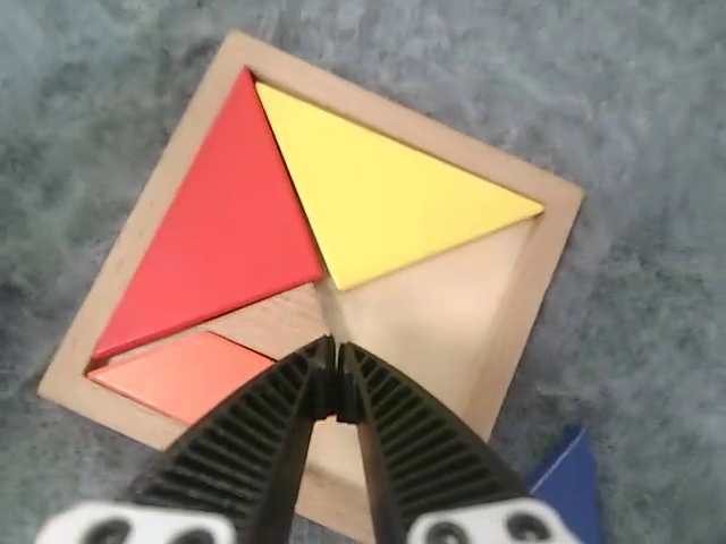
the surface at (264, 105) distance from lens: 15.9 cm
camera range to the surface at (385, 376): 11.3 cm
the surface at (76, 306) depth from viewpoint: 15.2 cm
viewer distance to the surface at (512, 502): 7.8 cm
